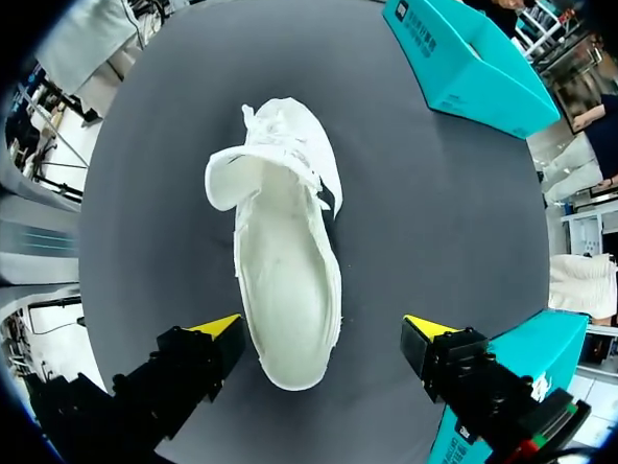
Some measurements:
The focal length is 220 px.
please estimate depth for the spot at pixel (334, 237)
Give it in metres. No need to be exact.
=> 0.25 meters.
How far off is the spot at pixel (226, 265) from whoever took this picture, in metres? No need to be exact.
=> 0.25 meters.
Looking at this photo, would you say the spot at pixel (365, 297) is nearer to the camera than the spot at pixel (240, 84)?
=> Yes.
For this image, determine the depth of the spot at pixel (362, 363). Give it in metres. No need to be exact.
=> 0.23 meters.
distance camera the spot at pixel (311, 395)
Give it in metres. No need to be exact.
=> 0.23 meters.
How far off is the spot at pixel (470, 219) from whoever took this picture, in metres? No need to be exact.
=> 0.26 meters.
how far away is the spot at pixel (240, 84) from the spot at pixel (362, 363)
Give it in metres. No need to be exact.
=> 0.44 meters.
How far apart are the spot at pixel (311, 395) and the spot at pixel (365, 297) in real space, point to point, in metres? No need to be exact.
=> 0.15 meters.
